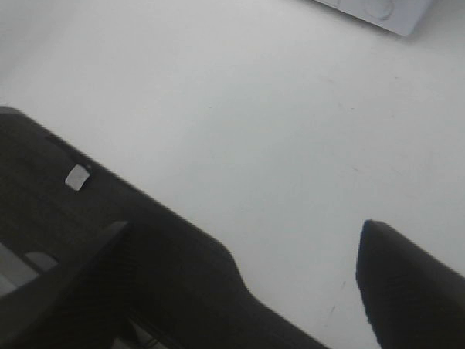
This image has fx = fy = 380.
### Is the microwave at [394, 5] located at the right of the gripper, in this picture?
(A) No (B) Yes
(B) Yes

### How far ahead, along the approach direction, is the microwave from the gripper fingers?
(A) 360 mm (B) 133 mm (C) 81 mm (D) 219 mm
(A) 360 mm

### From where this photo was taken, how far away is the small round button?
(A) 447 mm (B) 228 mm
(A) 447 mm

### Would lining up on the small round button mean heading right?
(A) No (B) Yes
(B) Yes

